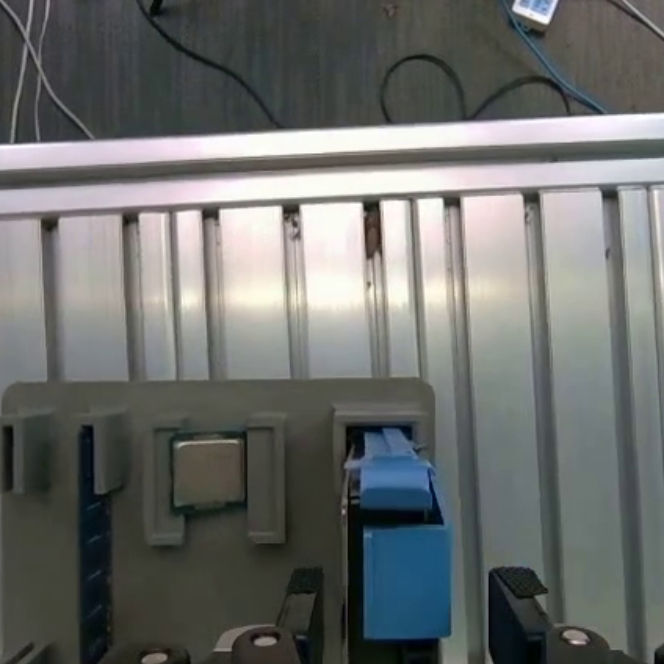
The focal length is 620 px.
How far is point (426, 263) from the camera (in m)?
0.309
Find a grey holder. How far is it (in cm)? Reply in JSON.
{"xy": [60, 584], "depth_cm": 29.2}
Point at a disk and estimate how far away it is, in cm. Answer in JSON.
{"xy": [398, 575], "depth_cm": 14.6}
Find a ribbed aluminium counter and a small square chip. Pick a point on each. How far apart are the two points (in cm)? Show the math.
Ribbed aluminium counter: pixel (624, 440), depth ≈ 31.0 cm
Small square chip: pixel (207, 473), depth ≈ 28.6 cm
Gap in the image plane ≈ 20.2 cm
Depth gap = 31.0 - 28.6 = 2.4 cm
Distance = √(gap in the image plane² + depth gap²) = √(20.2² + 2.4²) = 20.3 cm
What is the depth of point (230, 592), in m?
0.293
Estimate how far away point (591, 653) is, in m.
0.104
